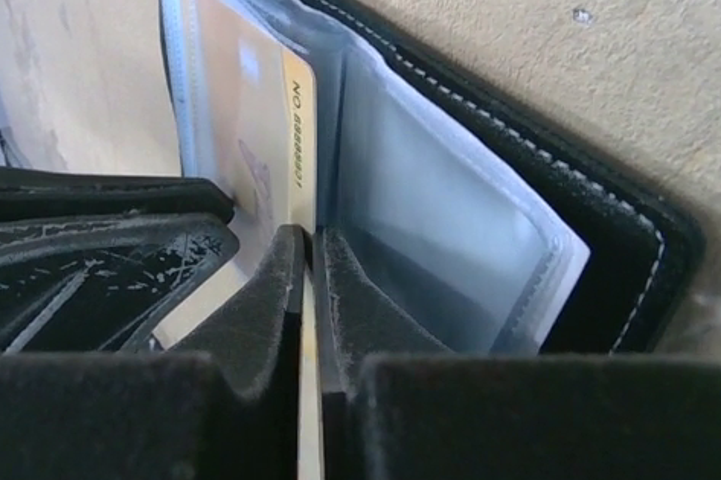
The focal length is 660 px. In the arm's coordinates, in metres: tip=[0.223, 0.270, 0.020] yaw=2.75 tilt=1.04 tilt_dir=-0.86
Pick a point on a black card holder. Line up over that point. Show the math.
Black card holder: at (644, 235)
Where the gripper would land: (355, 220)
Error right in the picture ~ 0.069 m
Error up in the picture ~ 0.036 m, ignoring height (the point only appears below the landing spot because of the viewpoint)
Picture right, in the arm's axes = (cos(yaw), sin(yaw)) = (cos(2.75), sin(2.75)) = (-0.924, 0.382)
Picture up, in the arm's axes = (-sin(yaw), cos(yaw)) = (-0.382, -0.924)
Move = error right * picture right + error up * picture up = 0.069 * (-0.924, 0.382) + 0.036 * (-0.382, -0.924) = (-0.078, -0.007) m
Target = tip + move = (0.223, 0.270) + (-0.078, -0.007) = (0.145, 0.263) m
Distance to move = sqrt((-0.078)**2 + (-0.007)**2) = 0.078 m
Already lined up (within 0.02 m)? 0.078 >= 0.02, so no
